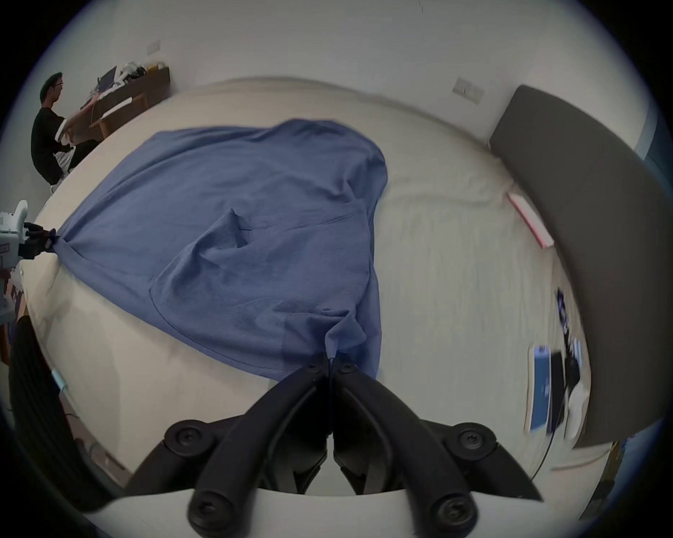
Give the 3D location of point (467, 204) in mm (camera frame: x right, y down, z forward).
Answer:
(272, -133, 353)

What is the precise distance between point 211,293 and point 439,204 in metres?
0.37

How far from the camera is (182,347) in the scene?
0.17 metres

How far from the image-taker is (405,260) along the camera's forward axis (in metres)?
0.25

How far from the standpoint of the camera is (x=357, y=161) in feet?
1.02

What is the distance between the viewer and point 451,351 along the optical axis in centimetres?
20.4

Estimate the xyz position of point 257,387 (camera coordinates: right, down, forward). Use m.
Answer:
(-0.076, 0.115, 0.165)

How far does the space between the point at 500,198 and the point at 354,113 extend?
490mm

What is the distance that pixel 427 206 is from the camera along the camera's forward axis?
0.32 metres

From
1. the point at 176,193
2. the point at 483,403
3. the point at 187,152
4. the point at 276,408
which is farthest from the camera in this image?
the point at 187,152

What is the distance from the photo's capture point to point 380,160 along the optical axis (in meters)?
0.34

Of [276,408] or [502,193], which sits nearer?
[276,408]

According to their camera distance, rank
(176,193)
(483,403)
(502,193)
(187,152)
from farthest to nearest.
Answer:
(502,193)
(187,152)
(176,193)
(483,403)

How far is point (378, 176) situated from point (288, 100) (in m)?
0.48

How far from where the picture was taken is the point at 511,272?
286 millimetres

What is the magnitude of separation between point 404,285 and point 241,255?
0.19 meters

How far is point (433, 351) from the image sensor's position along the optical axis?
20.0 centimetres

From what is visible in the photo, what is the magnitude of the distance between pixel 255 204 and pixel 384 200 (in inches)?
7.48

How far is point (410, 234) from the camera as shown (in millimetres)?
274

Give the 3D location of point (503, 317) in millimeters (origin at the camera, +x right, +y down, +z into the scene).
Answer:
(253, 74, 235)

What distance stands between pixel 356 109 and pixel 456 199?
44.4 cm

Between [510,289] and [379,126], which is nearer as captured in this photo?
[510,289]
